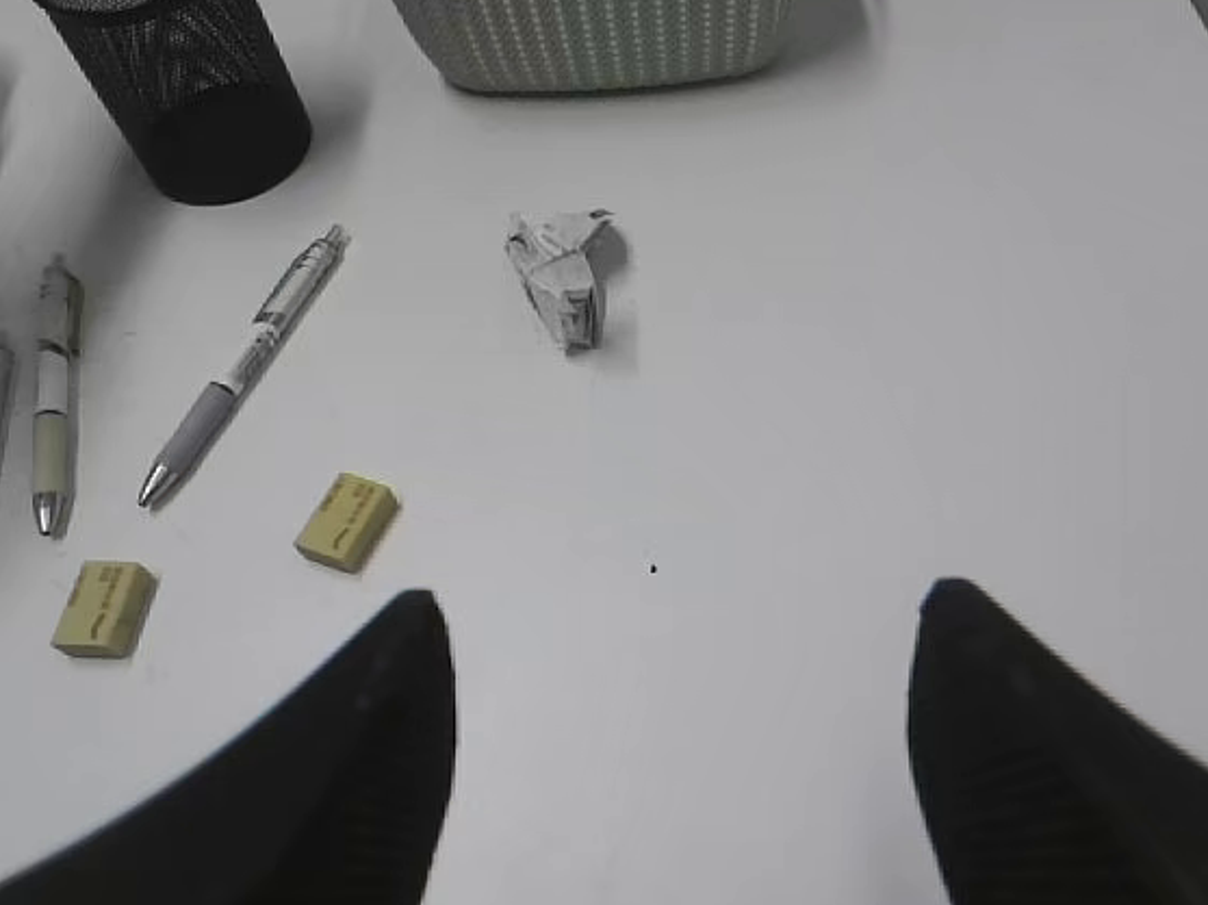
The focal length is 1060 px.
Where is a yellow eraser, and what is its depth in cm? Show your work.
Location: (341, 532)
Edges: (323, 563), (372, 483)
Span in the image = √((372 - 323)² + (563 - 483)²) = 94 px
Actual span ≈ 3.1 cm
Depth = focal length · actual span / span in the image = 1060 · 3.1 / 94 = 35.0 cm
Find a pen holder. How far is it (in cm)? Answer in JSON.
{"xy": [174, 44], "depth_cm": 41.7}
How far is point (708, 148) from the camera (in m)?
0.476
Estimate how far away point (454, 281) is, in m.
0.441
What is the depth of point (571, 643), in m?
0.349
